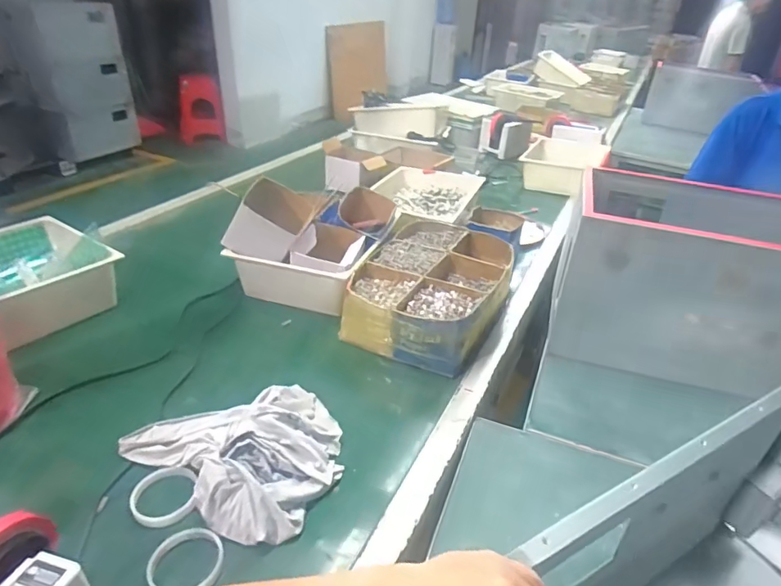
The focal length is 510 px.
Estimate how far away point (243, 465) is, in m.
0.709
